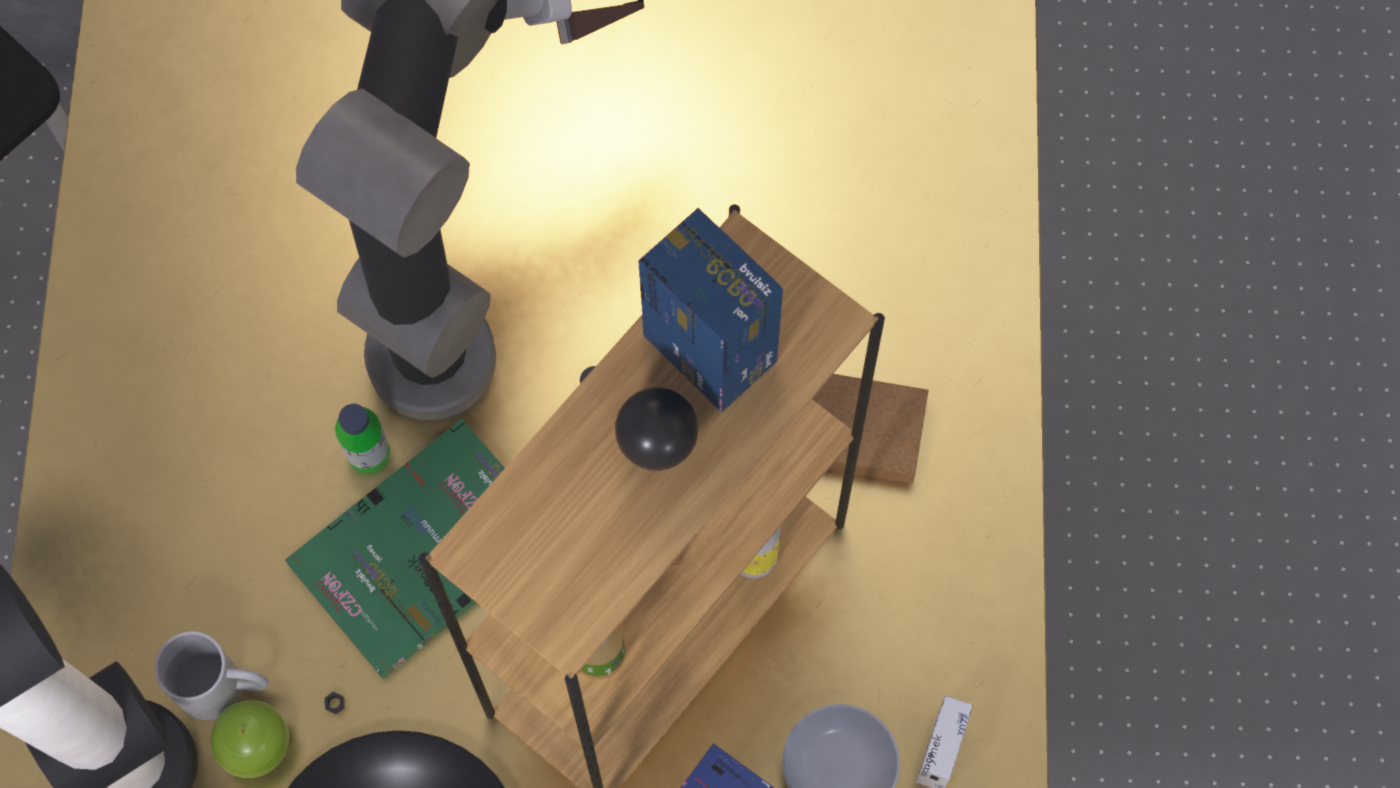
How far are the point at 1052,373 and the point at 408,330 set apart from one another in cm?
138.3

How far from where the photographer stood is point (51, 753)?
7.203ft

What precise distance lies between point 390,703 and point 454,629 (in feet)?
1.361

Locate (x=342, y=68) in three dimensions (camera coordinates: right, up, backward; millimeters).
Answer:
(-407, 370, -2777)

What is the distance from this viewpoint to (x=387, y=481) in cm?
260.3

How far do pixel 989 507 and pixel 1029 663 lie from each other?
173 mm

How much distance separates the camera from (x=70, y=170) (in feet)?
8.980

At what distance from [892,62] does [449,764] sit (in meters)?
0.935

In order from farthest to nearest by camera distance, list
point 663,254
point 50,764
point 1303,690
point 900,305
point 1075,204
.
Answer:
point 1075,204, point 1303,690, point 900,305, point 50,764, point 663,254

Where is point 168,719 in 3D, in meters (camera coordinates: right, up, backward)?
(-0.544, -0.333, -2.501)

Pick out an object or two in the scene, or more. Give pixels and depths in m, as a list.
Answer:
- book (387,547): 2.579 m
- box (944,743): 2.450 m

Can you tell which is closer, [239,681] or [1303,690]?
[239,681]

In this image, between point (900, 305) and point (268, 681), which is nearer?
point (268, 681)

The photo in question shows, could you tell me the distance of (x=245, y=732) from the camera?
245.8cm

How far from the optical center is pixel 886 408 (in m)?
2.611

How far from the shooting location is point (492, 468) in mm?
2607

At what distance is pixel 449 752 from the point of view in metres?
2.503

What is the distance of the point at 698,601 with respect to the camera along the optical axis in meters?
2.251
